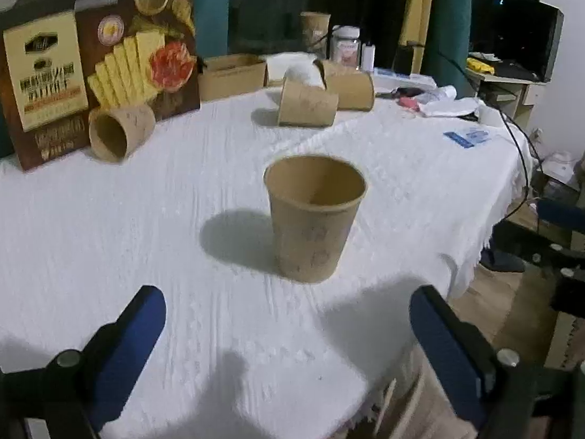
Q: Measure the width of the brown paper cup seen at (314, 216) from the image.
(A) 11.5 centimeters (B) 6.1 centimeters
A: (B) 6.1 centimeters
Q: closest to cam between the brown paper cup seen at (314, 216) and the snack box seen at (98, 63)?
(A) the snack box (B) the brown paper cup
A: (B) the brown paper cup
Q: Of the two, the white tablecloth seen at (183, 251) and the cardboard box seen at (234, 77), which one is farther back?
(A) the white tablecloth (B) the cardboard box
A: (B) the cardboard box
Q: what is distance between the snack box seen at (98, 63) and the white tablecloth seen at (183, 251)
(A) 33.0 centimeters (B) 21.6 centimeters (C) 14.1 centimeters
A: (A) 33.0 centimeters
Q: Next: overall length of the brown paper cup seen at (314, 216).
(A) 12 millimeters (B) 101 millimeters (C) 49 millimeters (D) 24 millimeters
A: (B) 101 millimeters
